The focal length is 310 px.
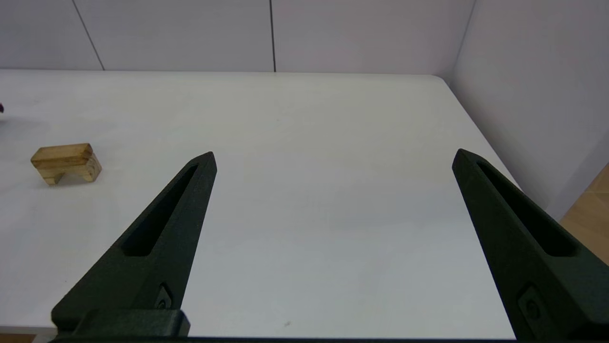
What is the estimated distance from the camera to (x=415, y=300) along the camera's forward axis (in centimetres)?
32.2

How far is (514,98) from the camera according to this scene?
0.49 meters

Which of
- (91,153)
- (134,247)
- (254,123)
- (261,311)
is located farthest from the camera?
(254,123)

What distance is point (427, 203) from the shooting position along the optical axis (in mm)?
422

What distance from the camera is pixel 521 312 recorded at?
8.1 centimetres

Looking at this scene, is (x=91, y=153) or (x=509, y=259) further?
(x=91, y=153)

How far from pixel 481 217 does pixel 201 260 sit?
0.32 meters

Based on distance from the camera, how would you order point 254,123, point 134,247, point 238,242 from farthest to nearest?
point 254,123, point 238,242, point 134,247

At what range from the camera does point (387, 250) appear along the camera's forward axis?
368 mm

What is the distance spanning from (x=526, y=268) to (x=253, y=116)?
52.7 centimetres

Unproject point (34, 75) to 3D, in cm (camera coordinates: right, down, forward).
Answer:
(-60.1, -26.4, 71.6)

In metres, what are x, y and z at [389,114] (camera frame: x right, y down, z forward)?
(0.214, -0.130, 0.581)

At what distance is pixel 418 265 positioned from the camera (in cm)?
35.2

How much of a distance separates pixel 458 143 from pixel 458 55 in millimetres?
271

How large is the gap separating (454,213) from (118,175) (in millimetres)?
492

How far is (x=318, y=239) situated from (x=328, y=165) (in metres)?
0.14

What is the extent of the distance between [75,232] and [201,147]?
22.3cm

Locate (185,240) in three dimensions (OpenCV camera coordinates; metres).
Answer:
(-0.028, 0.018, 0.094)

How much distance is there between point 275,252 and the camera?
0.37m

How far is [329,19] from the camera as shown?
2.038ft

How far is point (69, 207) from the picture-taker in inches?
16.35

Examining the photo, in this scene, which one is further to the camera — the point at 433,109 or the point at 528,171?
the point at 433,109

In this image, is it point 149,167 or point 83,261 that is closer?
point 83,261
